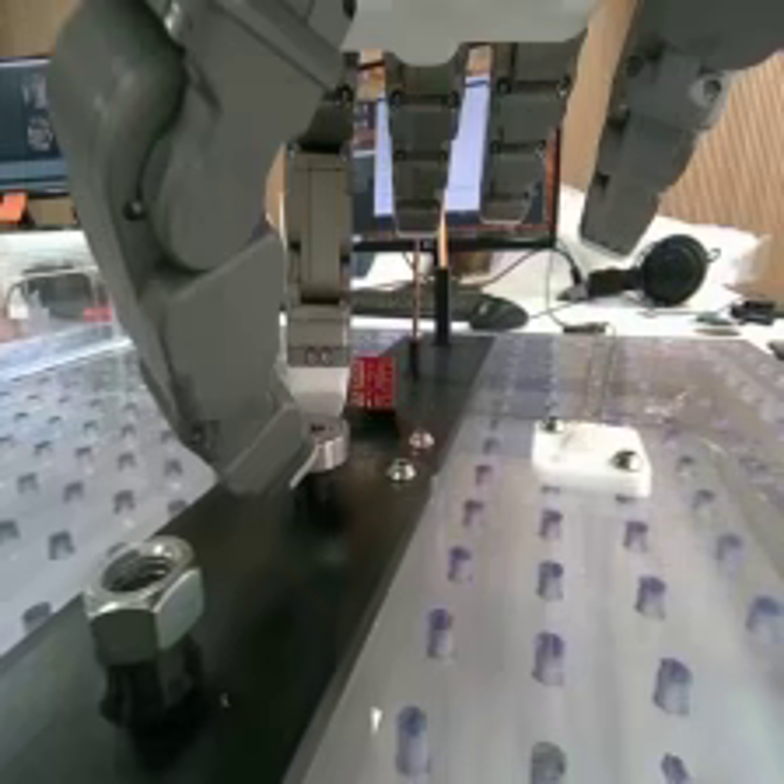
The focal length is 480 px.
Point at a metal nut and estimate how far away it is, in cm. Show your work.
Position in the image: (148, 596)
Edge pixels: (129, 547), (160, 651)
Apparent span = √((160 − 129)² + (651 − 547)²) = 109 px
Real span ≈ 2.0 cm
Depth = focal length × real span ÷ apparent span = 480 × 2.0 ÷ 109 = 8.8 cm
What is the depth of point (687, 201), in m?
2.10
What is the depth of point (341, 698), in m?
0.09
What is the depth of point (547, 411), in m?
0.23
